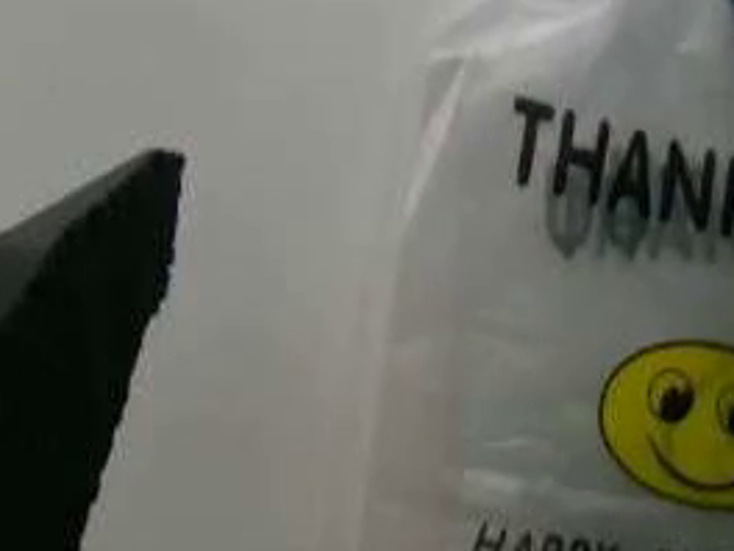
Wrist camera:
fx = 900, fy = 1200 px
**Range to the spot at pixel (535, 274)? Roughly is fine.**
41 cm

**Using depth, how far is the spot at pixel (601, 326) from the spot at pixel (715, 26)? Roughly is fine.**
12 cm

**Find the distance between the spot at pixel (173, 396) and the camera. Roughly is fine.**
42 cm

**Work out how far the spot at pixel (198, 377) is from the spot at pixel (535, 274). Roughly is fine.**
16 cm

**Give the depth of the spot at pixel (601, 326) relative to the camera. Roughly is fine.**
42 cm

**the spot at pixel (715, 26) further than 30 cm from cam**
Yep

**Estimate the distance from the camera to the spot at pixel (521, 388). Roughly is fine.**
42 cm

